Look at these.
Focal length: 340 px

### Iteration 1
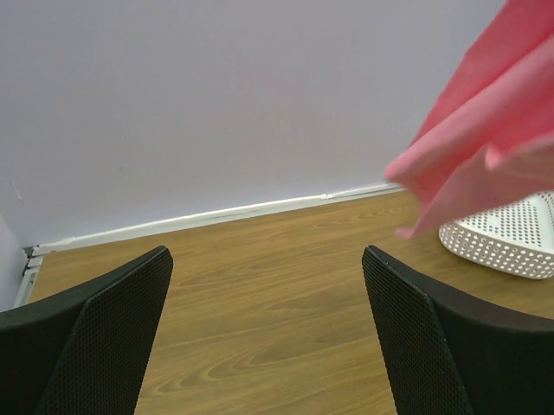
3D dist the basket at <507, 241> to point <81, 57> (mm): 708

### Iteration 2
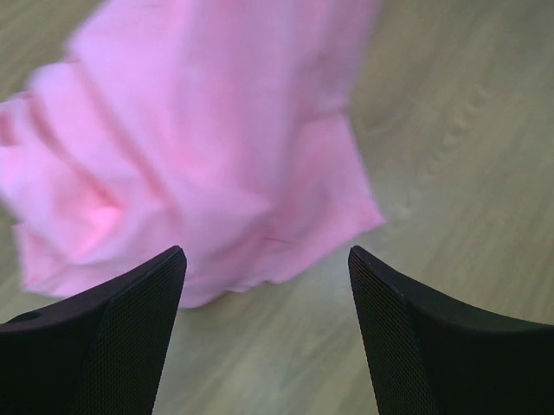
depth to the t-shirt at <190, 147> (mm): 206
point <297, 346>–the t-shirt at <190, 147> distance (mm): 165

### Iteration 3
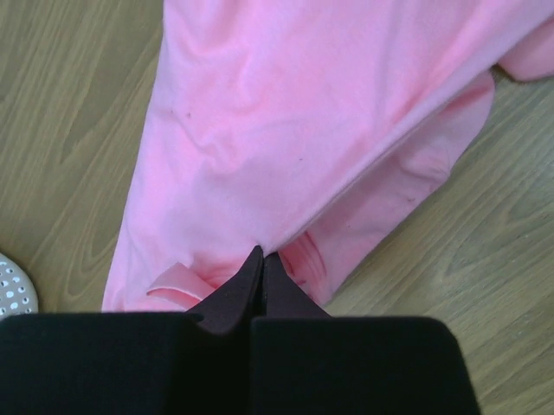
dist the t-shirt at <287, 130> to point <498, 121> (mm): 116
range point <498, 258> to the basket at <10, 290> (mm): 401
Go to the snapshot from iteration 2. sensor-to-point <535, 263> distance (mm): 310

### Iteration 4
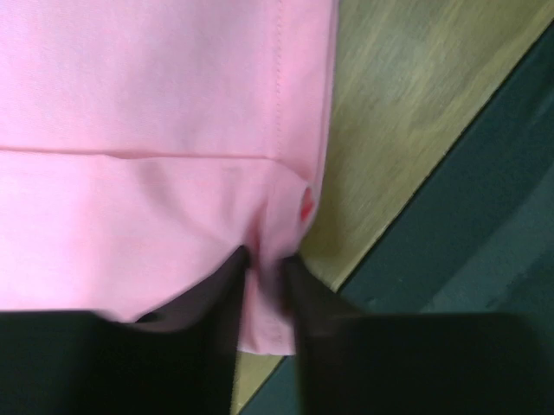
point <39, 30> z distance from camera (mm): 124
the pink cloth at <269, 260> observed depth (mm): 144
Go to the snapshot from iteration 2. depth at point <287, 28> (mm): 163
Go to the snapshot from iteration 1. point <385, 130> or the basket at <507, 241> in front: basket at <507, 241>
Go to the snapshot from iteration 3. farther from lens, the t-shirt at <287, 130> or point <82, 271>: point <82, 271>
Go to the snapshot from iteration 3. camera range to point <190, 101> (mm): 197
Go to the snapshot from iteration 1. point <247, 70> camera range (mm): 576
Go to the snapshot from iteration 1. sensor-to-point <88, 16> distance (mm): 470
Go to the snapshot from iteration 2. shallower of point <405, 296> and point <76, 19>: point <405, 296>
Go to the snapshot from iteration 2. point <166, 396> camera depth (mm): 233
